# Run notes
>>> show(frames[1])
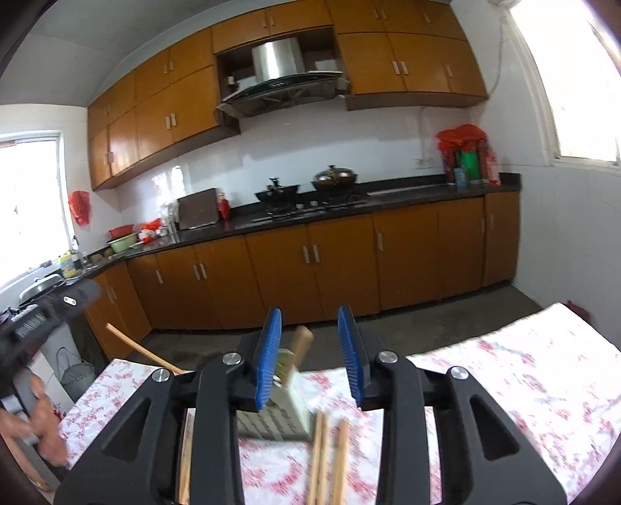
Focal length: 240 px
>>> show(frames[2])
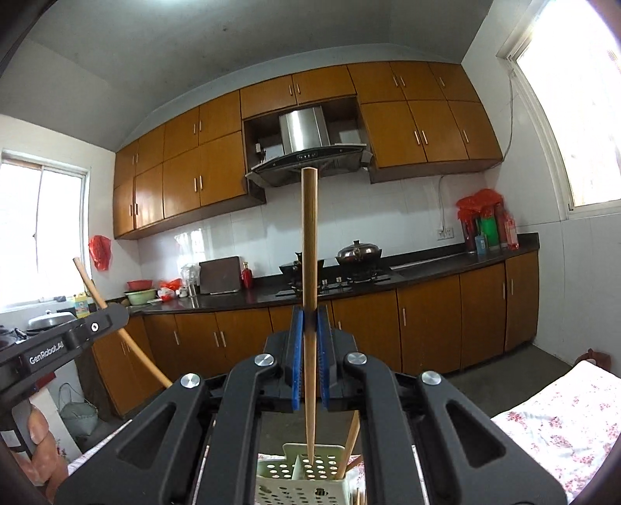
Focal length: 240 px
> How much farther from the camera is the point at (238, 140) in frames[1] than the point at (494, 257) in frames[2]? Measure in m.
0.54
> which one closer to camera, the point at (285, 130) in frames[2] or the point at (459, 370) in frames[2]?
point at (459, 370) in frames[2]
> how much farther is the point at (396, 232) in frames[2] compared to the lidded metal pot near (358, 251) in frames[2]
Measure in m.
0.31
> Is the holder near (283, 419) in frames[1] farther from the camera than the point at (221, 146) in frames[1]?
nope
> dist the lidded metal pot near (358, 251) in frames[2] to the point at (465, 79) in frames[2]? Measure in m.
1.76
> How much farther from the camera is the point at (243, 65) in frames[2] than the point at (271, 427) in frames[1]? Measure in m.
1.28
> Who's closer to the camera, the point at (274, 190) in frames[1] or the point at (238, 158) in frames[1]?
point at (274, 190) in frames[1]
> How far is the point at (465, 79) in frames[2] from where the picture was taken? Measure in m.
1.29
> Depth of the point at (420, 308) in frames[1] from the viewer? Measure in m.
1.46
